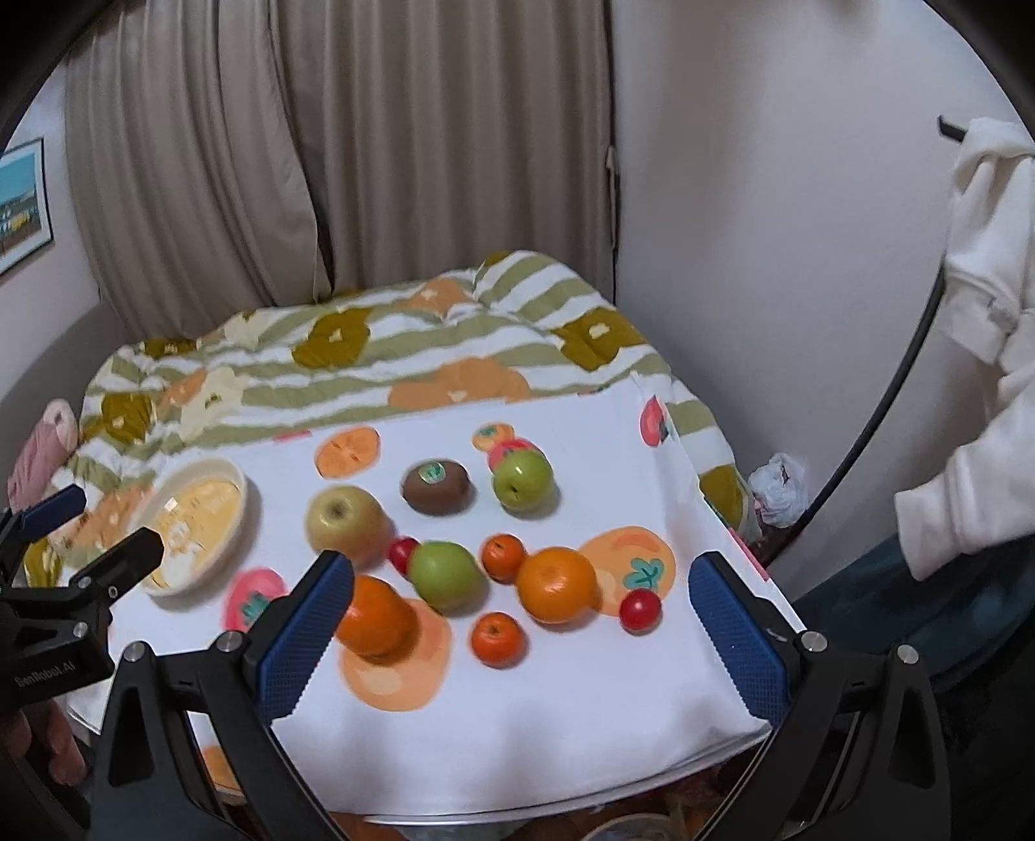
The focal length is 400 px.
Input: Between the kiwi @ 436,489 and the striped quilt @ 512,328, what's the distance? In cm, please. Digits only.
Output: 63.6
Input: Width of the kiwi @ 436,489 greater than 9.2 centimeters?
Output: Nope.
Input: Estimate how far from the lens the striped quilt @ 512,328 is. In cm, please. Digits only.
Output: 89.8
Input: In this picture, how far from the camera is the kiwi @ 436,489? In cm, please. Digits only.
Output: 34.4
